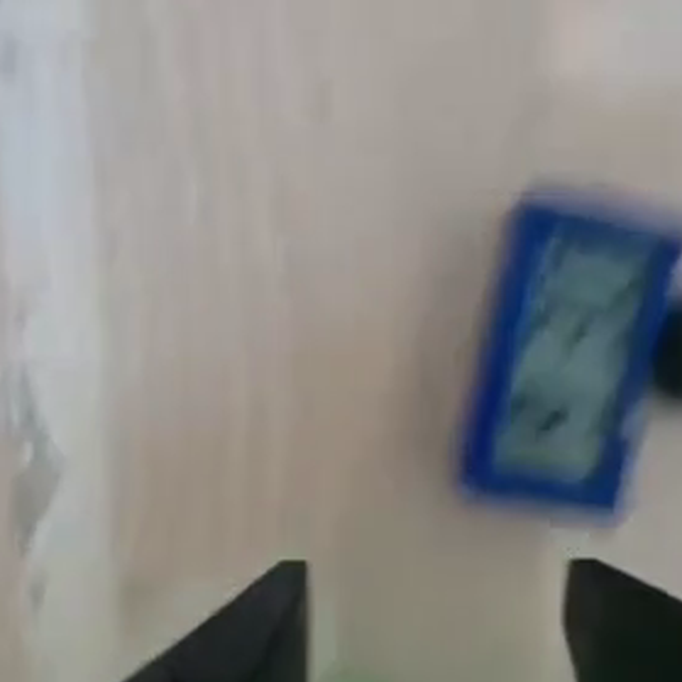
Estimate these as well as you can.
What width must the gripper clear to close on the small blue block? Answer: 3.6cm
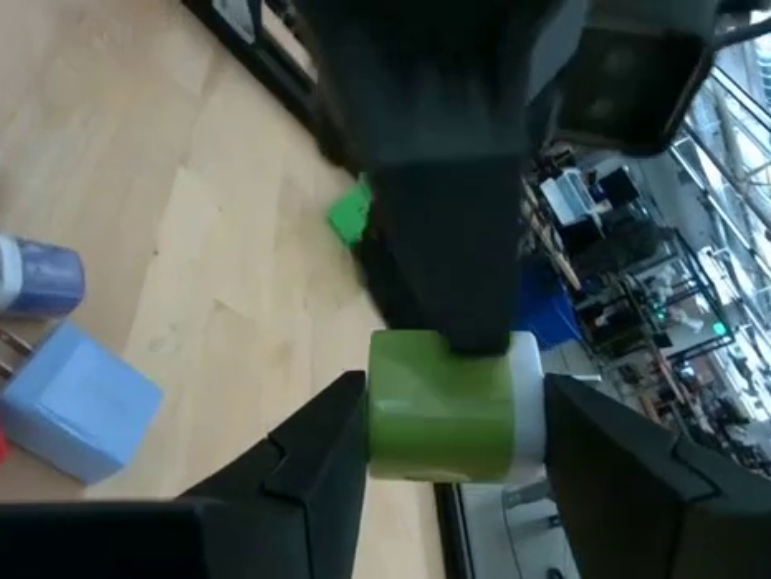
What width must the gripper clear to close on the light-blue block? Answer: 5.5cm
